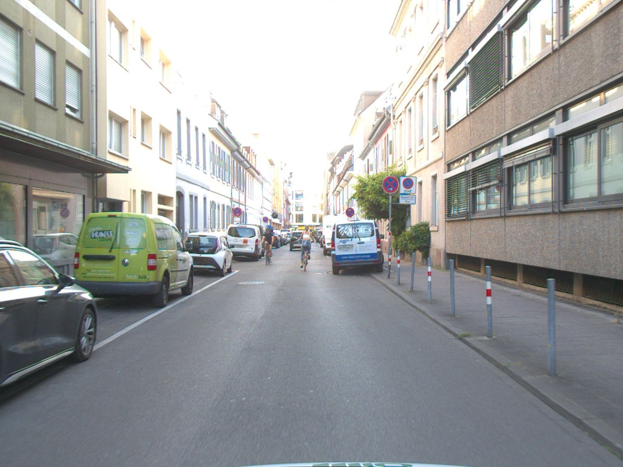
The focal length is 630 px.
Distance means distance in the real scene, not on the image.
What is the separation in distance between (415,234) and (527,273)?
10.8 meters

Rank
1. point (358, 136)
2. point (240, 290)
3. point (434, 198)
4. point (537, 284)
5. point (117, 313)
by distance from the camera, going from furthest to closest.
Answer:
point (358, 136) > point (434, 198) > point (240, 290) > point (537, 284) > point (117, 313)

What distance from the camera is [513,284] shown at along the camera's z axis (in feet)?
51.7

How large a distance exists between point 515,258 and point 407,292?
8.89 ft

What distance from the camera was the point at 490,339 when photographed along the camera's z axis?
8.44 m

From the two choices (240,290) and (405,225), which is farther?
(405,225)

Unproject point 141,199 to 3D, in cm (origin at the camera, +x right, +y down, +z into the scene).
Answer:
(-650, -122, 2420)

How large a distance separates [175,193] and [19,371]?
24716mm

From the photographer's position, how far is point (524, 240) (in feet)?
46.8

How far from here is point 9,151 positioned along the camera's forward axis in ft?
45.5

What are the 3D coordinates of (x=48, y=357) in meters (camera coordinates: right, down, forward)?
(-2.65, 1.19, 6.45)

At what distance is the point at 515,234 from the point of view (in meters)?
15.0

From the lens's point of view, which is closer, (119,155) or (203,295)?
(203,295)

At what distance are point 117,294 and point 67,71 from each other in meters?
7.59

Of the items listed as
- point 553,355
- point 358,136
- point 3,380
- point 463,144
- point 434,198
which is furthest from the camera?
point 358,136

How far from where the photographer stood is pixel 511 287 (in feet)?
49.3

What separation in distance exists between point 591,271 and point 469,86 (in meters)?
9.57

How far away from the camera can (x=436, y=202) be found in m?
25.3

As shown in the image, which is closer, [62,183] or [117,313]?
[117,313]

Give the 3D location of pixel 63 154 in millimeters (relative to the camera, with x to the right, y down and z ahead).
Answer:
(-5640, -1719, 14442)

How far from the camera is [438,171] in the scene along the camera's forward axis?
24.0 m

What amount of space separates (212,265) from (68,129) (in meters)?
6.66

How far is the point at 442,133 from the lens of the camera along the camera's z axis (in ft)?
76.0
